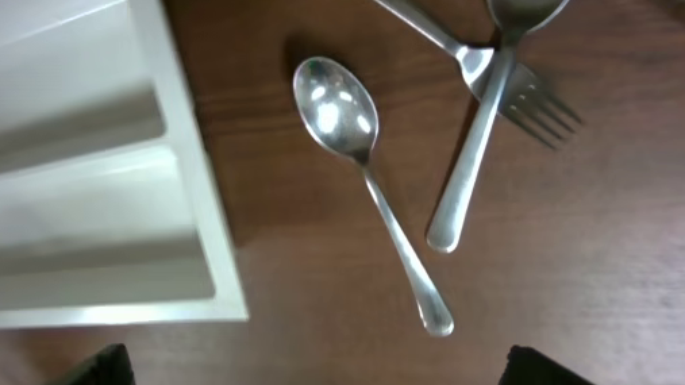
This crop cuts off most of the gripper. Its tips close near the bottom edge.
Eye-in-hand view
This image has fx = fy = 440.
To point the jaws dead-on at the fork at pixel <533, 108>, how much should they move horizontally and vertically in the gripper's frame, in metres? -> The alignment correction needed for the fork at pixel <533, 108> in the tool frame is 0.116m to the right and 0.021m up.
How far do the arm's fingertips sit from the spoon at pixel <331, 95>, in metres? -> The straight-line distance between the gripper tips and the spoon at pixel <331, 95> is 0.182m.
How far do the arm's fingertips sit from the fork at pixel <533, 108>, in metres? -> The straight-line distance between the gripper tips and the fork at pixel <533, 108> is 0.205m.
